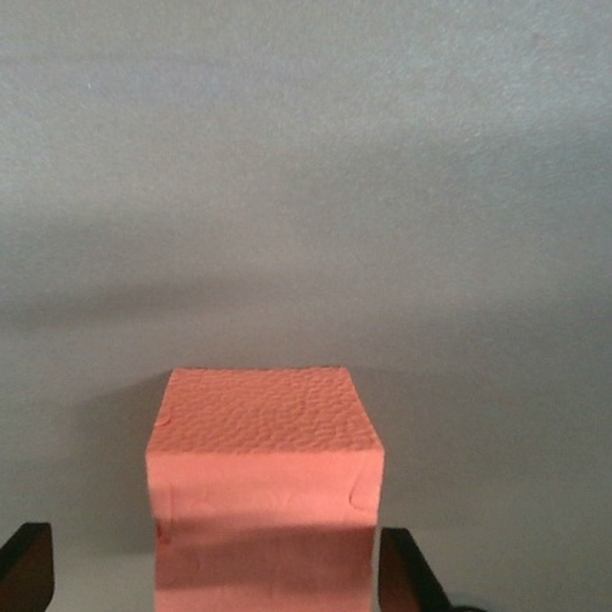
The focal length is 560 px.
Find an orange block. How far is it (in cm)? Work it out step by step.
Pixel: (265, 492)
Edges: (152, 510), (380, 508)
Span in the image = sqrt((380 - 152)^2 + (510 - 508)^2) = 228 px
True span ≈ 5.6 cm
Distance = focal length * true span / span in the image = 560 * 5.6 / 228 = 13.8 cm
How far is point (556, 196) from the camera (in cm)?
17.0
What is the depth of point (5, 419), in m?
0.19
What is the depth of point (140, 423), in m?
0.19
